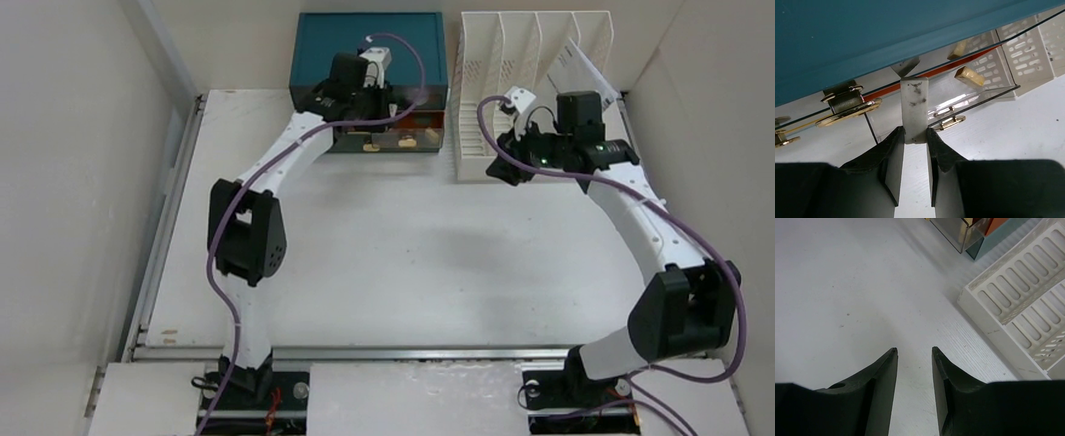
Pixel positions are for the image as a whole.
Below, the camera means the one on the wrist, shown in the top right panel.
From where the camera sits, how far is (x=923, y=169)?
319mm

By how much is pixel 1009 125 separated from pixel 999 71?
0.141m

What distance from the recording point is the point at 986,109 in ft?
1.142

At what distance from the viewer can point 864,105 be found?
3.87 inches

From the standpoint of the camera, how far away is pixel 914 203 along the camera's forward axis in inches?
12.39

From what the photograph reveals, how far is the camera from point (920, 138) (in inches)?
5.67

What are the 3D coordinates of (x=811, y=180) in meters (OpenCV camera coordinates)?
(-0.021, 0.013, 0.033)

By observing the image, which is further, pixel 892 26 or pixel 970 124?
pixel 970 124

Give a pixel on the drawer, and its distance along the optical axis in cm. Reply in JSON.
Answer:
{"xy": [975, 97], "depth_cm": 34.2}

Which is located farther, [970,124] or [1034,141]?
[1034,141]

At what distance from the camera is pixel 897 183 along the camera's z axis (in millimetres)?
117

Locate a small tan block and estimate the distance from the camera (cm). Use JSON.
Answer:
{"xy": [970, 76], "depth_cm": 21.8}

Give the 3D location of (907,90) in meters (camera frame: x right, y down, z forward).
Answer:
(-0.010, -0.016, 0.132)

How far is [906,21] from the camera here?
7.7 cm

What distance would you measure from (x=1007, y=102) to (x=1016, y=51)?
0.323 ft

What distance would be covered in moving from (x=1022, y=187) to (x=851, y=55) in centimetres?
7.1

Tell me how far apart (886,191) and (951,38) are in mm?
77

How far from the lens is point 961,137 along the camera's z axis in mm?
336

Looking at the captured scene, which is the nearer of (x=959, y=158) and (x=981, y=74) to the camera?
(x=959, y=158)
